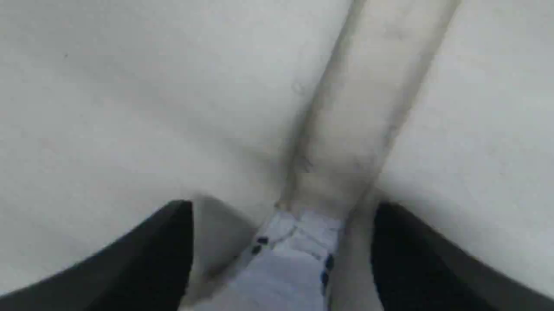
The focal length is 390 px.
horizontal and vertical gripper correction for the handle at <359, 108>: 0.8 inches right / 1.6 inches up.
